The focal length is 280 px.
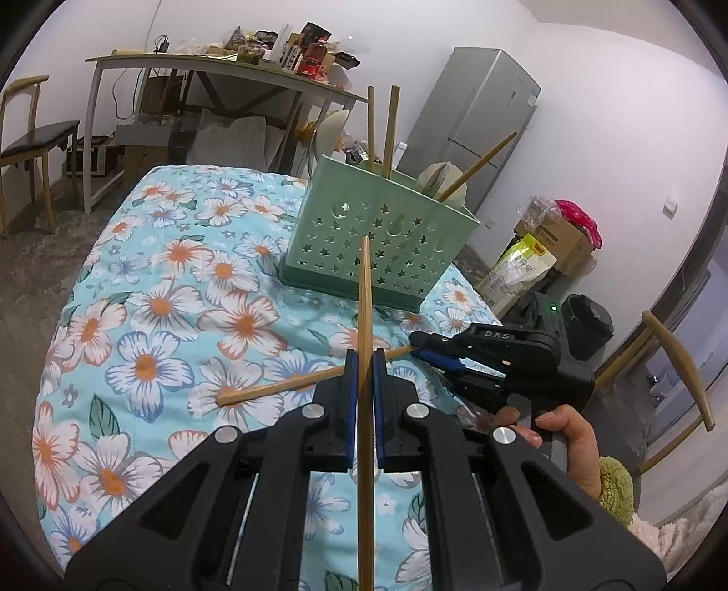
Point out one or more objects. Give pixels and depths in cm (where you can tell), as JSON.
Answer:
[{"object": "wooden chopstick", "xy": [364, 291], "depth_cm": 14.7}, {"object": "cluttered desk", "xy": [219, 64]}, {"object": "green star-punched utensil holder", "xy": [378, 237], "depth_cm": 27.5}, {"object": "grey fridge", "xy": [473, 123], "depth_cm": 166.8}, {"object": "flowered tablecloth", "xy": [150, 318], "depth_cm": 16.6}]

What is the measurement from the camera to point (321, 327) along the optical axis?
249 mm

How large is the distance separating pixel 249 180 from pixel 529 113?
2.364 meters

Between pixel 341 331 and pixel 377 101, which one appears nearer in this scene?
pixel 341 331

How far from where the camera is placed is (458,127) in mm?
1680

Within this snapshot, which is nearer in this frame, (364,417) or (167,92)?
(364,417)

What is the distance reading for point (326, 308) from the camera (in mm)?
280

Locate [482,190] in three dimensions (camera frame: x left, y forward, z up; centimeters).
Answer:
(-99.1, 212.5, 84.1)

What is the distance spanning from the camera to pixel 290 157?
1.636m

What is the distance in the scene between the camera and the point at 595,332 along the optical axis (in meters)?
1.113

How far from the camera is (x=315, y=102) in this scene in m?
1.768

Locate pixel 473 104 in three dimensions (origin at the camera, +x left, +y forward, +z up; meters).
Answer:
(-0.768, 1.563, 1.312)

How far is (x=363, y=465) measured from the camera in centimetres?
9.3

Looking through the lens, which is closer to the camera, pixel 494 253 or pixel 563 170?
pixel 563 170

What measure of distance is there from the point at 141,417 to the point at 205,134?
54.65 inches

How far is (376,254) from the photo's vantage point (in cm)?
29.1

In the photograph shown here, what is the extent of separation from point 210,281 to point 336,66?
224.6cm

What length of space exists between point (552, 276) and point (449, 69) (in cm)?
184.6
